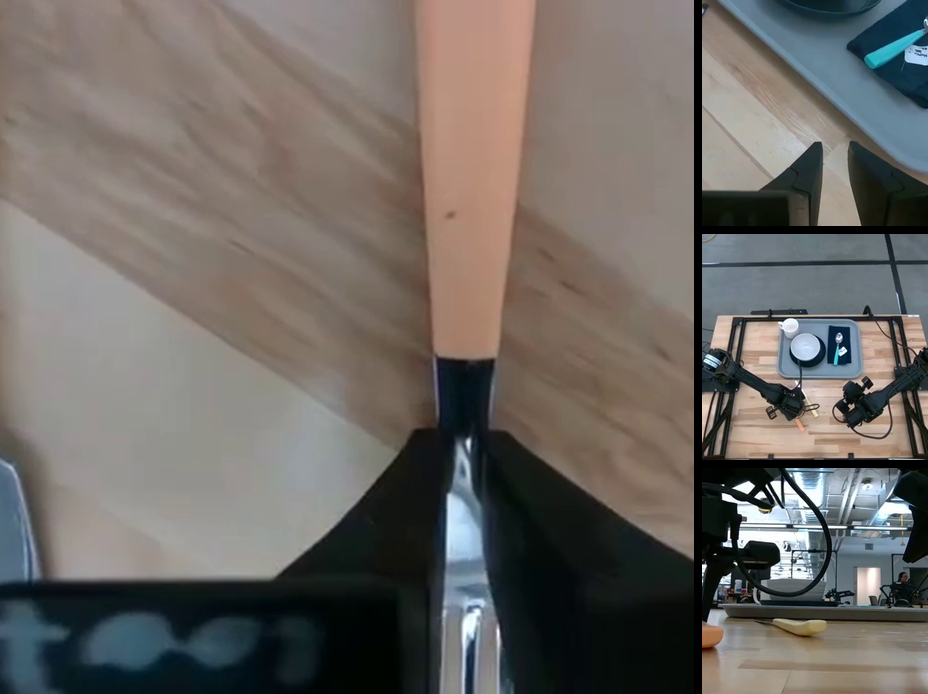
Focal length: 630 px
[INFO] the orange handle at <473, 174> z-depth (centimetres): 8
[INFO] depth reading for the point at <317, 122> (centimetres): 9
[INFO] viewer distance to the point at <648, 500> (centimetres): 9
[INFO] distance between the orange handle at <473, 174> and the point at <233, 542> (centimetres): 7
